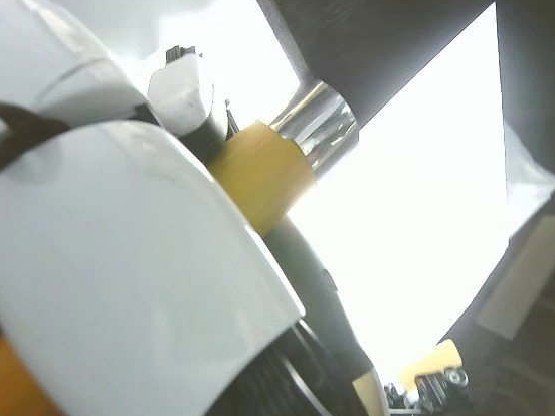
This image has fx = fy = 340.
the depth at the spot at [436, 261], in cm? 53.3 centimeters
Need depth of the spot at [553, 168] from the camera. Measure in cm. 60.8 centimeters
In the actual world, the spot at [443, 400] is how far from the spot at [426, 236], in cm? 27.8 centimeters
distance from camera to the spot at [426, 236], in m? 0.496 meters
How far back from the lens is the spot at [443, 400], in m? 0.262 meters
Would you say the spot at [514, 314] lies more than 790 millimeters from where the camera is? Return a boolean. true
